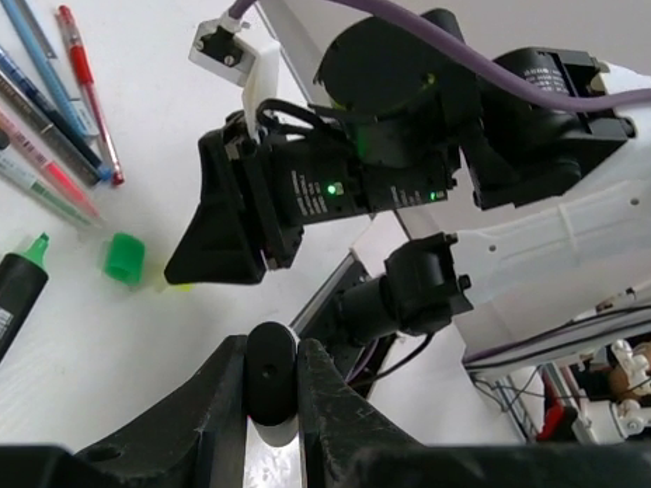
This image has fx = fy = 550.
<question>From the camera, how far is the spot at pixel (177, 190)?
(a) 0.239 meters
(b) 1.817 meters
(c) 0.925 meters
(d) 0.471 meters</question>
<answer>d</answer>
<question>Which would the camera see as farther away: the spot at pixel (427, 434) or the spot at pixel (274, 219)?
(a) the spot at pixel (274, 219)
(b) the spot at pixel (427, 434)</question>
<answer>b</answer>
<question>From the camera's point of view, how much farther is the spot at pixel (560, 38) than the spot at pixel (37, 397)?
(a) 0.247 meters
(b) 0.472 meters</question>
<answer>b</answer>
<question>Where along the depth axis is the spot at pixel (28, 394), counting from the camera?
(a) 0.140 meters
(b) 0.292 meters</question>
<answer>b</answer>
<question>Is the spot at pixel (553, 28) less than 0.6 meters from the camera?
(a) No
(b) Yes</question>
<answer>a</answer>
